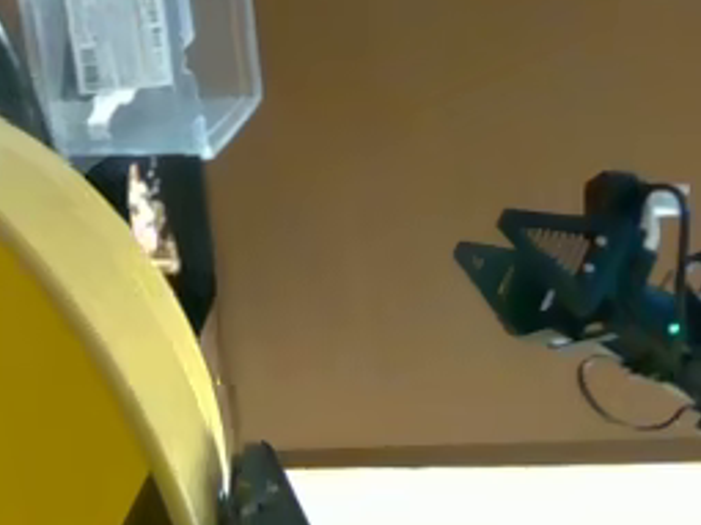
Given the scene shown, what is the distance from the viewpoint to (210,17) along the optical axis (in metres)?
0.77

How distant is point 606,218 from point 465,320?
0.49 meters

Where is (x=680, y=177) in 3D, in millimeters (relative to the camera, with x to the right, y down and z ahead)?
(356, -96, 1034)

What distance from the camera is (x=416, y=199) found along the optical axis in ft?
3.48

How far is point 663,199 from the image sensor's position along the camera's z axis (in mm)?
642

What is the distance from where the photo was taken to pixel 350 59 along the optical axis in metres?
1.02

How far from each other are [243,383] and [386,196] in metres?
0.30

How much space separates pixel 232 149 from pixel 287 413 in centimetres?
34.2

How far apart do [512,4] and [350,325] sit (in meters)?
0.42

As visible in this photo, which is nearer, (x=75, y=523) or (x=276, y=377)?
(x=75, y=523)

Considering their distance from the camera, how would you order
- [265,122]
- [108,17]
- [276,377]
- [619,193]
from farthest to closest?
1. [276,377]
2. [265,122]
3. [619,193]
4. [108,17]

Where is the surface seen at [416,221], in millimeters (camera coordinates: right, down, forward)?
(73, -50, 1068)

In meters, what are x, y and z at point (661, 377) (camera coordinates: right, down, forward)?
(0.205, 0.076, 0.647)

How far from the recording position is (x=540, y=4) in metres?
0.99

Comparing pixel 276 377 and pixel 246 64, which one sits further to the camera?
pixel 276 377

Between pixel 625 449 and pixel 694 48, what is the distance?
0.47m

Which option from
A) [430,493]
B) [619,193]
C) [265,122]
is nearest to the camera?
[619,193]

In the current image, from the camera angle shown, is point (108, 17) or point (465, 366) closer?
point (108, 17)

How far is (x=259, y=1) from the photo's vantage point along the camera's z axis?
1.00 m

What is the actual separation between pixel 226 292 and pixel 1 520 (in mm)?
981

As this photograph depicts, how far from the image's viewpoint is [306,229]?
1.08 metres

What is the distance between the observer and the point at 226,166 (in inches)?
41.84

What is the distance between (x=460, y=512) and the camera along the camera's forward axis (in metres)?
2.59
